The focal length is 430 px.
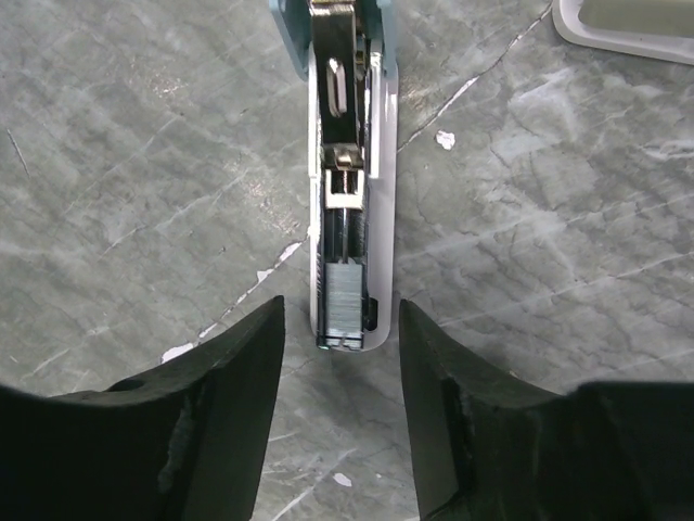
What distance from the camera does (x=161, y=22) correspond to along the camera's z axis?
0.504 ft

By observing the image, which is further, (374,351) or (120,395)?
(374,351)

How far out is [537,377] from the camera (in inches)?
6.26

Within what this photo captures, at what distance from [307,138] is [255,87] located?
26mm

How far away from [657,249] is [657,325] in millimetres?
27

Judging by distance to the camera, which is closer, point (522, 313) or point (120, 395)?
point (120, 395)

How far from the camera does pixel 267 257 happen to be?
16.5cm

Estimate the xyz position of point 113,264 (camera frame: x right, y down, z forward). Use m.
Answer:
(-0.099, 0.002, 0.174)

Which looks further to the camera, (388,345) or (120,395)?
(388,345)

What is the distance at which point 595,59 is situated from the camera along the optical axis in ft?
0.450

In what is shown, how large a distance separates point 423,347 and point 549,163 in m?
0.086

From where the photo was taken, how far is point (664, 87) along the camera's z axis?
136mm

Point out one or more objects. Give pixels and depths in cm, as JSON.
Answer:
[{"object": "stapler", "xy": [345, 163], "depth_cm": 12.6}]

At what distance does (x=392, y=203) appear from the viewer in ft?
0.504

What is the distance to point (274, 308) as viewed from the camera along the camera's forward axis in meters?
0.134

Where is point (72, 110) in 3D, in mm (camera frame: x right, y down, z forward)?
(-110, -58, 164)

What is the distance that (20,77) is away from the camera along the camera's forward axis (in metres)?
0.165
